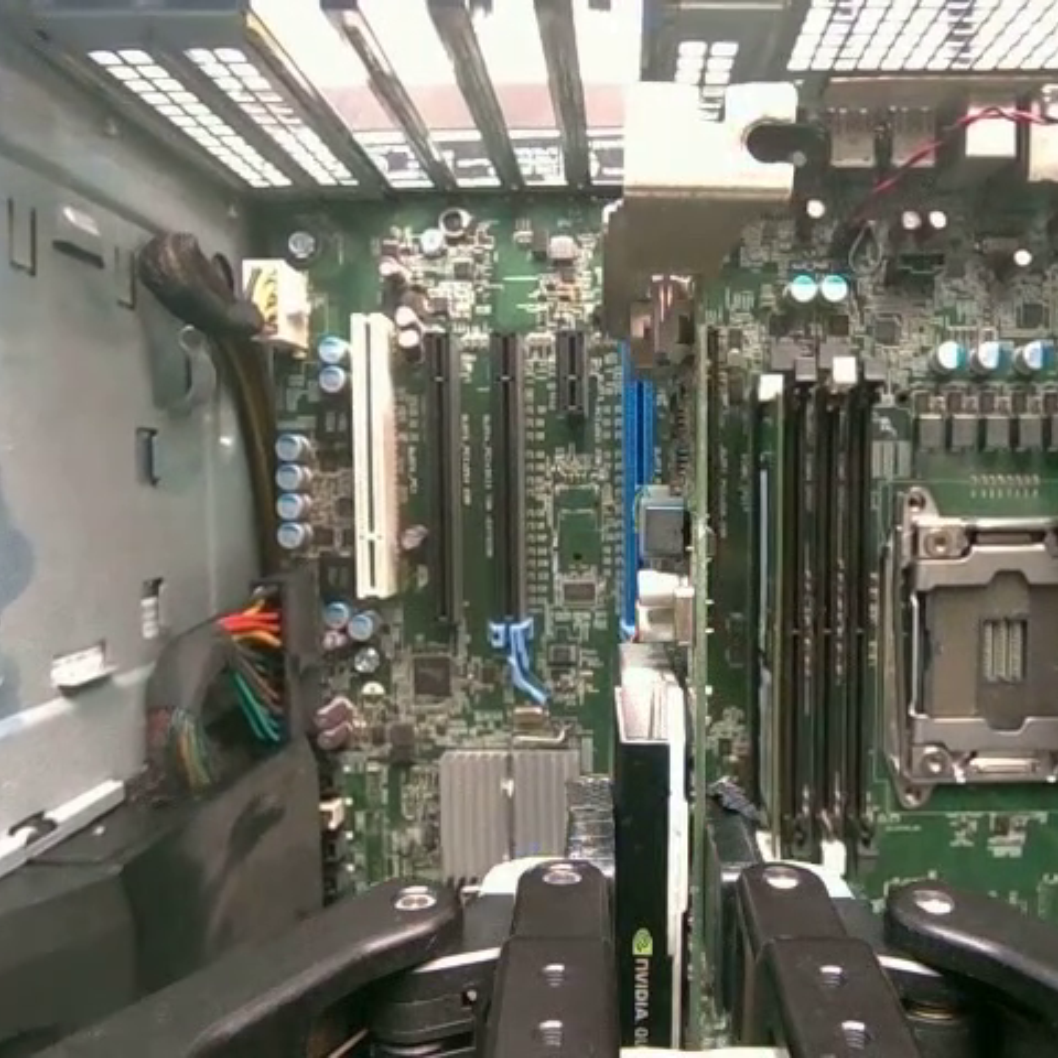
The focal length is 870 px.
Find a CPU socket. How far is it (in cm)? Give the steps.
Location: (1001, 629)
Endpoints: (1002, 519), (1002, 781)
Span in the image = 781 - 519 = 262 px
Real span: about 8.3 cm
Distance from the camera = focal length * real span / span in the image = 870 * 8.3 / 262 = 27.6 cm
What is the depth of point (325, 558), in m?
0.27
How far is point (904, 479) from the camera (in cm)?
27.3
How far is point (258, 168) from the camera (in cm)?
24.3
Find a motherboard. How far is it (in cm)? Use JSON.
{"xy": [981, 666], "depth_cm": 27.4}
